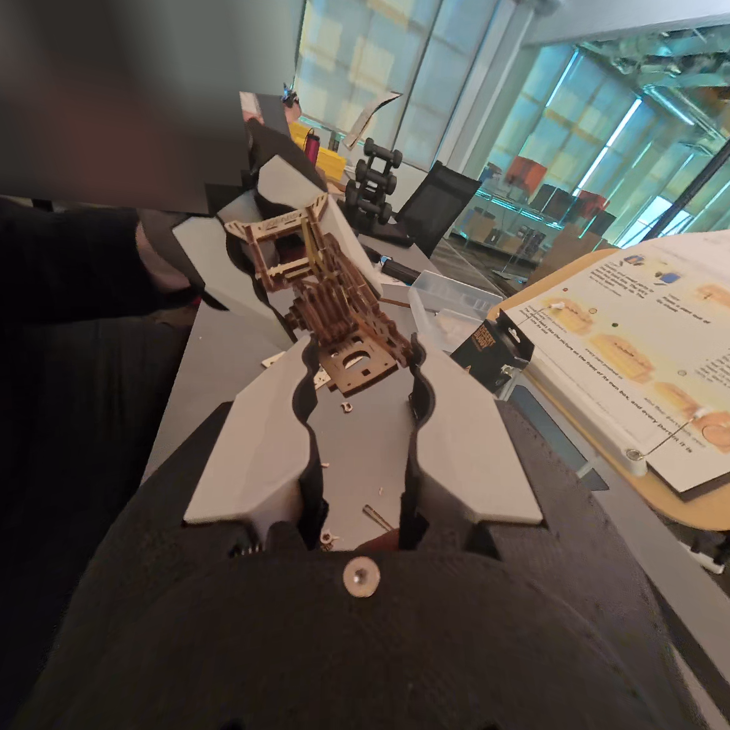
distance between the model located at <327, 300> and the black product box located at <489, 351>: 32 centimetres
the point at <23, 280> → the point at <258, 217> length: 23 centimetres
camera range to the black product box located at <489, 351>: 40 centimetres
less depth (the model located at <327, 300> vs the point at <305, 427>): the point at <305, 427>
nearer of the point at <258, 217> and the point at <23, 280>: the point at <258, 217>
camera range to the point at <462, 42>: 401 centimetres
depth to the point at <450, 9>: 378 centimetres
